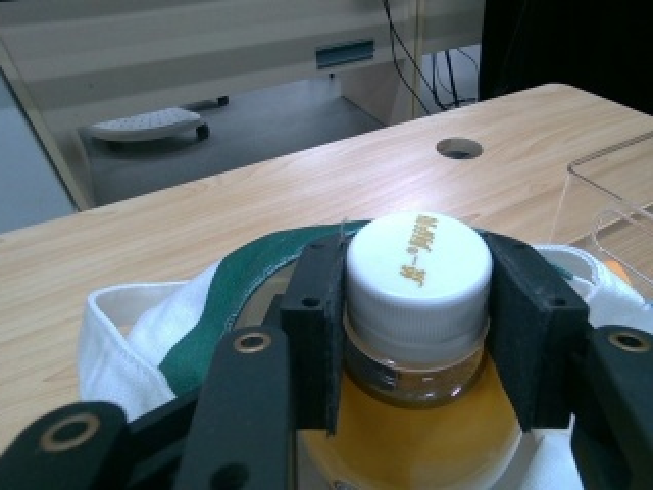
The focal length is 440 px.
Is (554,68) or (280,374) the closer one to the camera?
(280,374)

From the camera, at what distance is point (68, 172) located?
1.311m

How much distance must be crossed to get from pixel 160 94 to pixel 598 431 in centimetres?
143.5

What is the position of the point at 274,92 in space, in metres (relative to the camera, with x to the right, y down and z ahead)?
(-0.251, -0.752, 2.222)

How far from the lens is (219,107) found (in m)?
2.124

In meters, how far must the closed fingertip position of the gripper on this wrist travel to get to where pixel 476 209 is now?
0.290

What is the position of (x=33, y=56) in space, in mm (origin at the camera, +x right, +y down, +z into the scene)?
(-712, -463, 1153)

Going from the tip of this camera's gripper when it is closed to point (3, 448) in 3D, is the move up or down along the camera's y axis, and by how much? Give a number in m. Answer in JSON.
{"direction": "down", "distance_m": 0.098}

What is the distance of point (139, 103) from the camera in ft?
4.300

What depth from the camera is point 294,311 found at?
0.073 m

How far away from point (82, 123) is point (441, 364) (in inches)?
56.08

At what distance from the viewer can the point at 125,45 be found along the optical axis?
1.218 m

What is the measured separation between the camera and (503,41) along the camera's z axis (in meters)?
1.319

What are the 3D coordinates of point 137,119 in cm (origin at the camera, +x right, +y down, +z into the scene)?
(-71.4, -47.9, 176.2)

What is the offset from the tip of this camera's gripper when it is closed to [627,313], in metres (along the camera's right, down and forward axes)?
(0.083, 0.016, 0.030)

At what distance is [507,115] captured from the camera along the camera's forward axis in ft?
1.698

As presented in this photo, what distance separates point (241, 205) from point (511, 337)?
0.351 meters

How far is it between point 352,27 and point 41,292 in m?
1.340

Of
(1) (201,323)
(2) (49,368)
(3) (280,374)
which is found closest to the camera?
(3) (280,374)

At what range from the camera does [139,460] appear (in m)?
0.065

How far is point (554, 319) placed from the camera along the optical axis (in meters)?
0.067

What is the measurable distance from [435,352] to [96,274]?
0.328m

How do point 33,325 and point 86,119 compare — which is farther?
point 86,119

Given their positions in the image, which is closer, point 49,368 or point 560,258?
point 560,258

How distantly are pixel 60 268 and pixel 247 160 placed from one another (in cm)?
139.1

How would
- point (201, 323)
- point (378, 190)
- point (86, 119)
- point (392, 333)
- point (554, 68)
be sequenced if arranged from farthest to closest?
1. point (554, 68)
2. point (86, 119)
3. point (378, 190)
4. point (201, 323)
5. point (392, 333)

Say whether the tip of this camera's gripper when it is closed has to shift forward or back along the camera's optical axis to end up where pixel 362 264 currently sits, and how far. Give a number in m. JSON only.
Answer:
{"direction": "back", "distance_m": 0.024}
